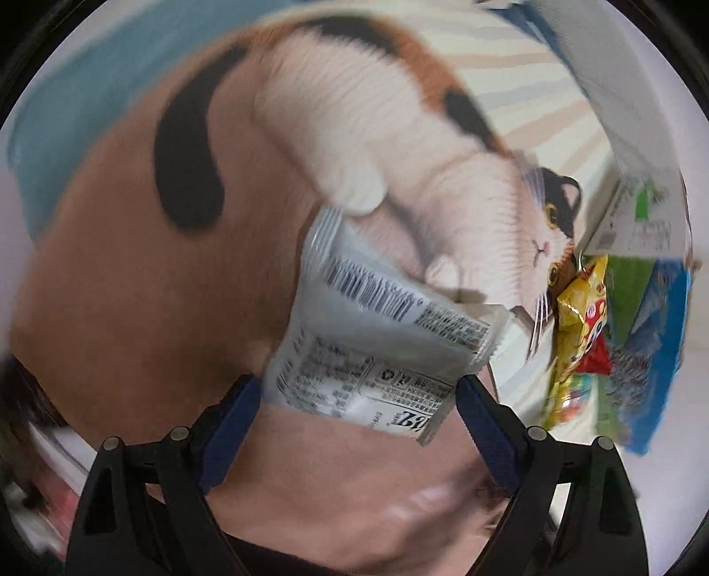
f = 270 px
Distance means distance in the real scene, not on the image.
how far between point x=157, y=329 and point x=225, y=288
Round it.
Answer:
4 cm
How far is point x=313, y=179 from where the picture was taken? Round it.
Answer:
10 cm
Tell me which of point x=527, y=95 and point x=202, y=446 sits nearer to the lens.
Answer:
Point x=202, y=446
